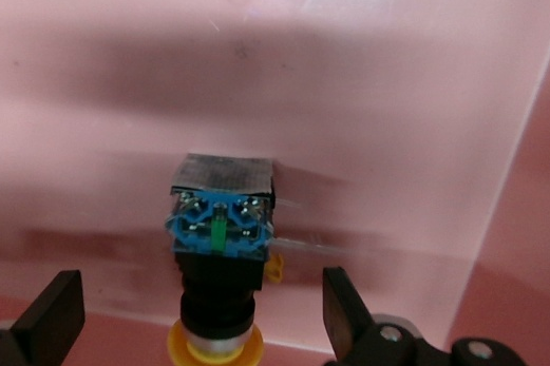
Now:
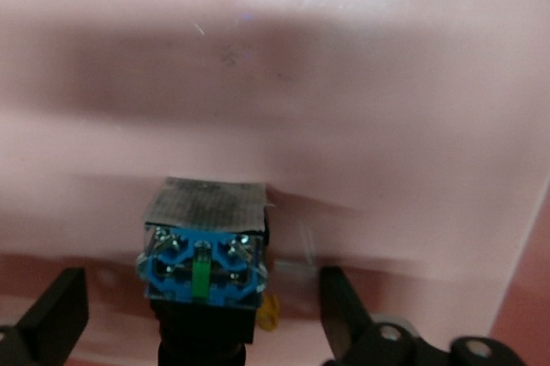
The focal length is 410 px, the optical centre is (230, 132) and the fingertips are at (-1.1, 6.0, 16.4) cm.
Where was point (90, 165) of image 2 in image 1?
[122, 145]
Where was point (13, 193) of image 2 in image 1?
[53, 172]
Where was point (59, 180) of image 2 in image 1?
[95, 160]
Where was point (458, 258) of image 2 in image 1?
[434, 233]
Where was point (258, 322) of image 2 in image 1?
[265, 273]
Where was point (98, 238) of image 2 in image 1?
[127, 210]
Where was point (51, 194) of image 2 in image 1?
[87, 172]
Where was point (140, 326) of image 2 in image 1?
[164, 286]
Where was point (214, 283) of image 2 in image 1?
[229, 238]
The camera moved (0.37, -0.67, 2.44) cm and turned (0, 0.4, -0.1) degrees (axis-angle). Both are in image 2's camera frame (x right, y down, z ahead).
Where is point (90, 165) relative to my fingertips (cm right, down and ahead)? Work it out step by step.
Same point in image 1: (122, 145)
Lens distortion: small
Corrected for the turn = (122, 145) rotated by (0, -0.4, 0.1) degrees = (119, 145)
Disparity in x = 119 - 90 = 29 px
Pixels from centre = 119 - 230 = -111 px
Depth = (focal length * move right - pixels from centre * move ahead) / disparity = (410 * 0.37 - (-111) * 2.44) / 29 = (151.7 - (-270.84)) / 29 = 422.54 / 29 = 14.6 cm
Right of the camera = (x - centre x) * depth / focal length = (90 - 230) * 14.6 / 410 = -5.0 cm
Down from the camera = (y - centre y) * depth / focal length = (165 - 132) * 14.6 / 410 = 1.2 cm
From the fingertips = (right, down, depth) - fingertips = (-5.0, 1.2, 14.6) - (-1.1, 6.0, 16.4) = (-3.9, -4.8, -1.8) cm
Between the fingers? no
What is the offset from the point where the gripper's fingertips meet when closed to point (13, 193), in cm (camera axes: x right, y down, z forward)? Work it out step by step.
Same point in image 1: (53, 172)
Lens distortion: small
Corrected for the turn = (53, 172) rotated by (0, -0.4, 0.1) degrees = (50, 172)
Disparity in x = 50 - 13 = 37 px
Pixels from centre = 50 - 230 = -180 px
Depth = (focal length * move right - pixels from centre * move ahead) / disparity = (410 * 0.37 - (-180) * 2.44) / 37 = (151.7 - (-439.2)) / 37 = 590.9 / 37 = 16.0 cm
Right of the camera = (x - centre x) * depth / focal length = (13 - 230) * 16.0 / 410 = -8.5 cm
Down from the camera = (y - centre y) * depth / focal length = (193 - 132) * 16.0 / 410 = 2.4 cm
From the fingertips = (right, down, depth) - fingertips = (-8.5, 2.4, 16.0) - (-1.1, 6.0, 16.4) = (-7.4, -3.6, -0.4) cm
Between the fingers? no
